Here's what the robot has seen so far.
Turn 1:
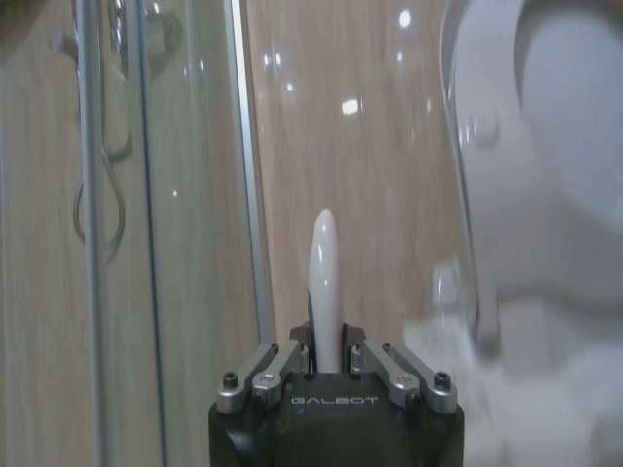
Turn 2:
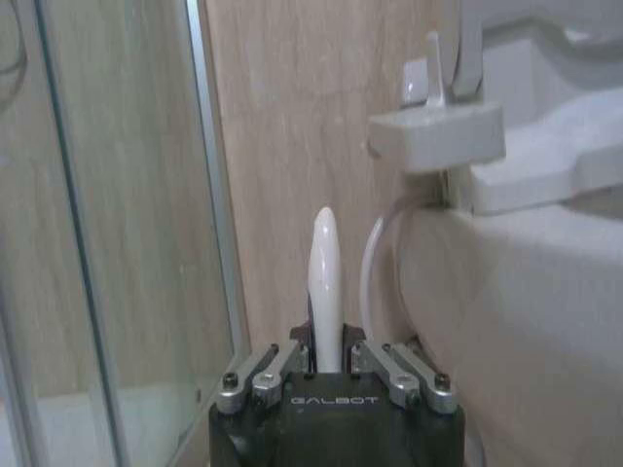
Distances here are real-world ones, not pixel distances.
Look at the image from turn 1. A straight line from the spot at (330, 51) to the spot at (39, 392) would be 107.9 cm long.
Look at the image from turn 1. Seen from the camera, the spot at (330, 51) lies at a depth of 82.0 cm.
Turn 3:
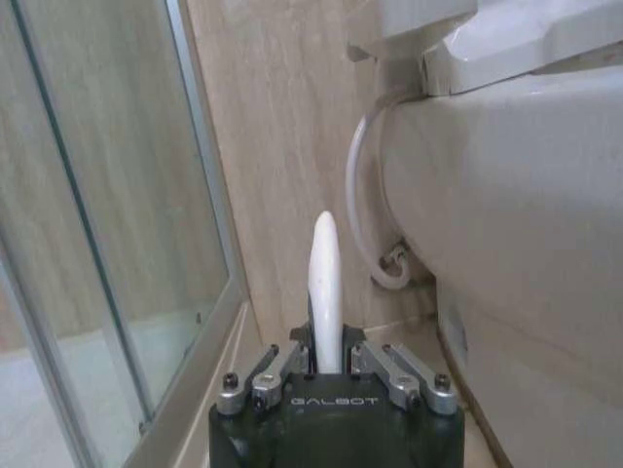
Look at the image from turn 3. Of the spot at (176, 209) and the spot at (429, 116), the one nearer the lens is the spot at (429, 116).
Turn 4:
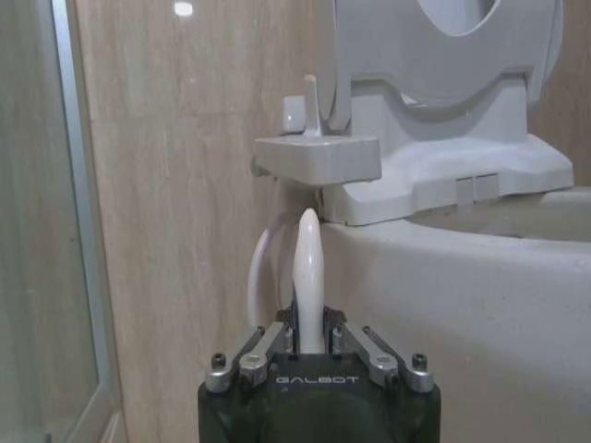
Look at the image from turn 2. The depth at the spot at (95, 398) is 41.9 cm.
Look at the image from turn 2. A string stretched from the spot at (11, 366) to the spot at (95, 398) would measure 13.7 cm.
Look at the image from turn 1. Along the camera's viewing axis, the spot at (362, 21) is 80.9 cm out.
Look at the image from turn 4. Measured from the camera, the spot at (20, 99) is 50.5 cm away.
